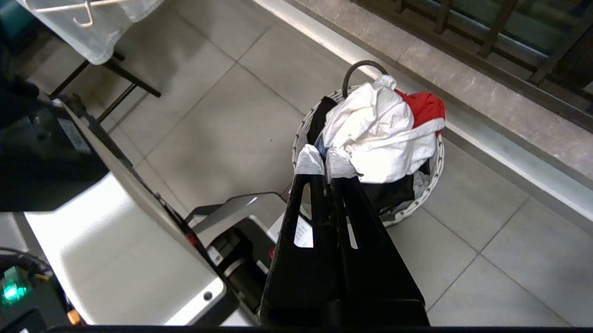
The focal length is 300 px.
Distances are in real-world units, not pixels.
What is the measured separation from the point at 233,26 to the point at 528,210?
139.2cm

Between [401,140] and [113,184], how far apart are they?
54.5 cm

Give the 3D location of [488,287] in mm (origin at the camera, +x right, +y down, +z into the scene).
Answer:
(553, 352, 866)

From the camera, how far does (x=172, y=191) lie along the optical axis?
1.261 metres

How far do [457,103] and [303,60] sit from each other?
681 millimetres

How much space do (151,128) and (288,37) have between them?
75.3 cm

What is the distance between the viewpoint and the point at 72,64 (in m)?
1.502

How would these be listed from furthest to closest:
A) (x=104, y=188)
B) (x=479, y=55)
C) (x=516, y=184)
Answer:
(x=516, y=184)
(x=479, y=55)
(x=104, y=188)

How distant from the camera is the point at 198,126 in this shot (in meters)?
1.318

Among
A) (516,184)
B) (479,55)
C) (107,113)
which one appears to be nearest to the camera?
(479,55)

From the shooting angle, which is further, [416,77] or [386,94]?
[416,77]

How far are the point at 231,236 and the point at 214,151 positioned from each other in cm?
49.4

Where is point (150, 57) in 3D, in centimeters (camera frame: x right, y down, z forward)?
(-76.3, -56.3, 153.2)

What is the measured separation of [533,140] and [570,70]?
15.9 centimetres

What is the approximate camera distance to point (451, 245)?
0.926m

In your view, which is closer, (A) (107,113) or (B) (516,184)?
(B) (516,184)

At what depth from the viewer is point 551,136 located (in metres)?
0.690

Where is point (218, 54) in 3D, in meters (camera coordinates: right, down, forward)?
(-0.378, -0.526, 1.405)

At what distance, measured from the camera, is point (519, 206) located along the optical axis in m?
0.905

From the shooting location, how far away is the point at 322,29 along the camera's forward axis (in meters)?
1.119

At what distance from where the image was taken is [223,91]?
1.335 metres

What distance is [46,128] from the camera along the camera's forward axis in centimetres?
21.5
